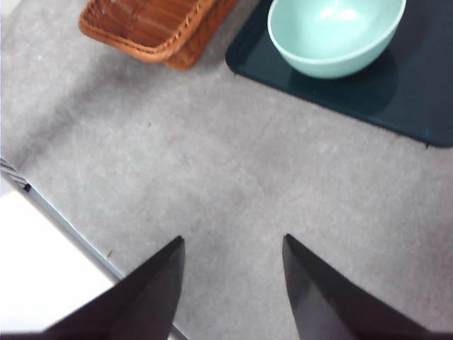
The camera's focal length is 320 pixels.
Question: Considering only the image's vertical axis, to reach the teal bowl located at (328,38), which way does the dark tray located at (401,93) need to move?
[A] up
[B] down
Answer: A

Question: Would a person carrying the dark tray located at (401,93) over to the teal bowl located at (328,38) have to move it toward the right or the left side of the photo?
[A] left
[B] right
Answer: A

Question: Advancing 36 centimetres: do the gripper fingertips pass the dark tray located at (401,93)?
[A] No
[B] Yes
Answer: B

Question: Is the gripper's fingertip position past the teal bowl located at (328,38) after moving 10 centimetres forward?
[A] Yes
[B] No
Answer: B

